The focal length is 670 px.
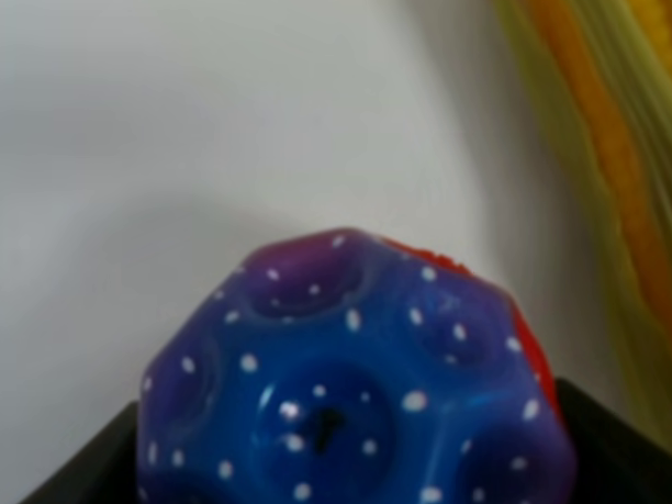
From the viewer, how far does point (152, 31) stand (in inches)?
5.93

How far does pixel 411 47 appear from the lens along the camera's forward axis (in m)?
0.15

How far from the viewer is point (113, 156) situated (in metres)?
0.15

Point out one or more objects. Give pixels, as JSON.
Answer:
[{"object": "ball", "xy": [355, 399]}]

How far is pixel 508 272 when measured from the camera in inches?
5.58

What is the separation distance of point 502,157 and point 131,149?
0.267 feet

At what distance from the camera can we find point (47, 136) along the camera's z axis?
15.0 cm

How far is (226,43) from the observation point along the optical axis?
0.15 metres

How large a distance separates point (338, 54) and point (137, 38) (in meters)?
0.04

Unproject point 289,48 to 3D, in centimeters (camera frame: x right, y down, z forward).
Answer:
(-1.0, -4.5, 14.9)

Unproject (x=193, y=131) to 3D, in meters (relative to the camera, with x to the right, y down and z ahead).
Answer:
(-0.031, -0.027, 0.148)

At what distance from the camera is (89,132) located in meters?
0.15

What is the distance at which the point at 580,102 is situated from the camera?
138 mm

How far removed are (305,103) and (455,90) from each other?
33 mm

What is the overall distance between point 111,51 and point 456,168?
0.08 meters
